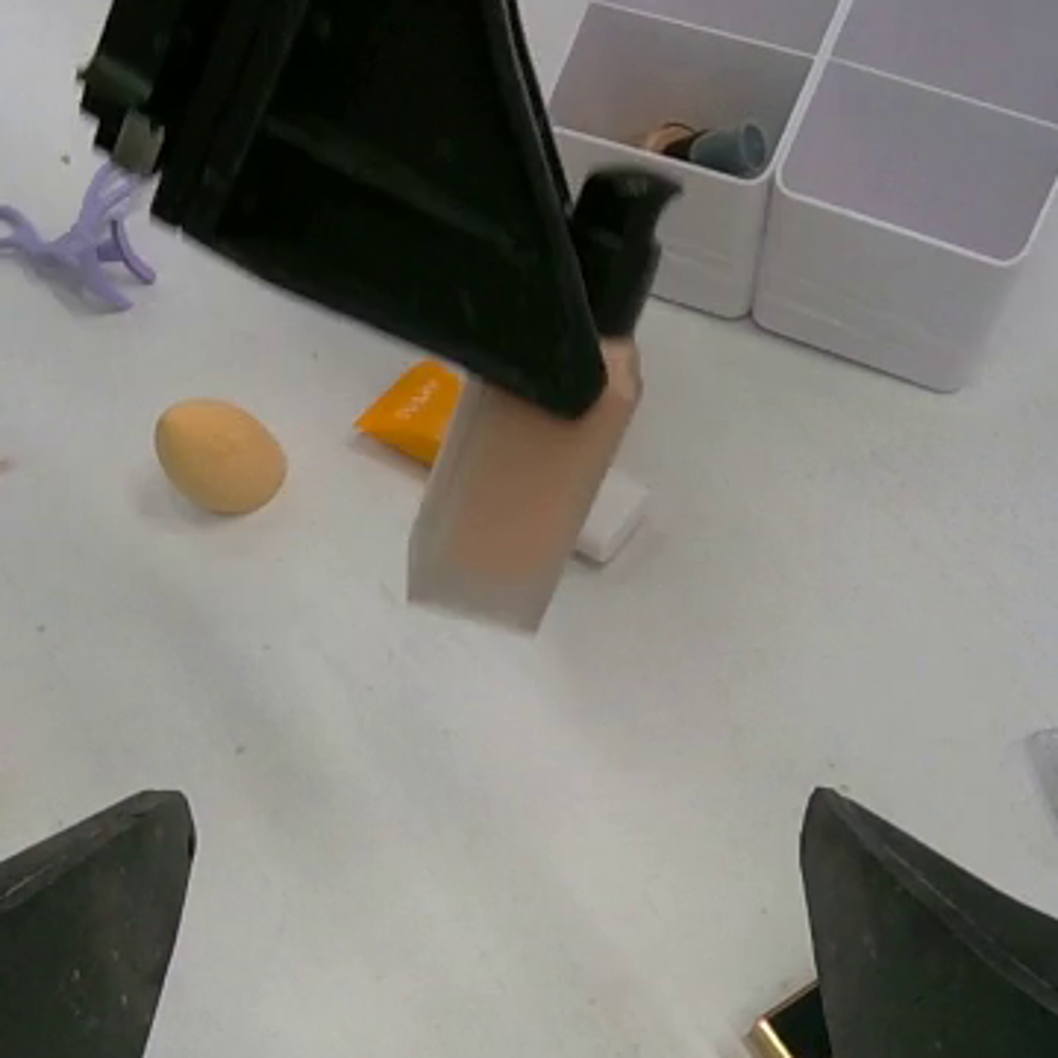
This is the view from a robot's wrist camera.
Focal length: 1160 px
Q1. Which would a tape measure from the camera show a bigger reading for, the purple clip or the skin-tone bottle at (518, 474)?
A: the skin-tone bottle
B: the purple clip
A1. B

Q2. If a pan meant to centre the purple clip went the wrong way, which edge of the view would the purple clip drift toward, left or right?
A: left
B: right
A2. A

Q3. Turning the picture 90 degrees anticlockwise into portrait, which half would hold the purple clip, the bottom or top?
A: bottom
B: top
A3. A

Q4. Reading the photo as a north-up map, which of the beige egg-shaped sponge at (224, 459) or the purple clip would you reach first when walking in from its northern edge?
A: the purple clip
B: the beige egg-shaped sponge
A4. A

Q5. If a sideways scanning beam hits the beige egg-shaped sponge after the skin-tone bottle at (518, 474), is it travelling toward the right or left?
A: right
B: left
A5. B

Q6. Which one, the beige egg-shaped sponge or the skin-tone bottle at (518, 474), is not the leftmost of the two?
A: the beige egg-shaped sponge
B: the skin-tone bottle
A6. B

